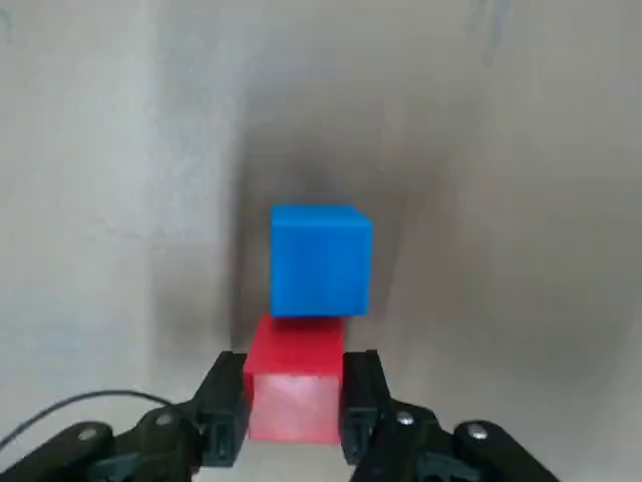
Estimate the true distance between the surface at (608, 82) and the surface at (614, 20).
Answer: 0.023 meters
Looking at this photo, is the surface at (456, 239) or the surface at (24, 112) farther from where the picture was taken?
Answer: the surface at (456, 239)
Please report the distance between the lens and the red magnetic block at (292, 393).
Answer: 0.119 meters
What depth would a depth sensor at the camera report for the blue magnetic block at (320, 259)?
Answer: 0.133 meters
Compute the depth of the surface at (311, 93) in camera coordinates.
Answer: 0.150 meters
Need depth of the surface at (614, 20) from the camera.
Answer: 0.158 meters
